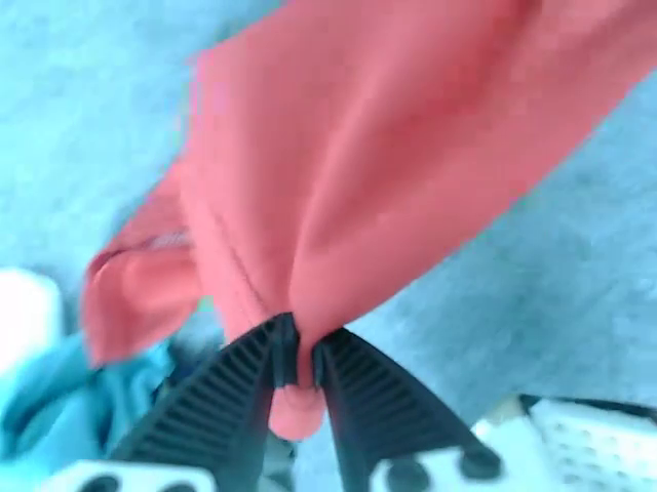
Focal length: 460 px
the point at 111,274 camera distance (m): 0.218
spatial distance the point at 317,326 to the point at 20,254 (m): 0.195
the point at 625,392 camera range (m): 0.212
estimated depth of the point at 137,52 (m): 0.209
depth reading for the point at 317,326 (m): 0.128
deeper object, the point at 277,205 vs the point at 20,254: point at 20,254
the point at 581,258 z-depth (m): 0.204
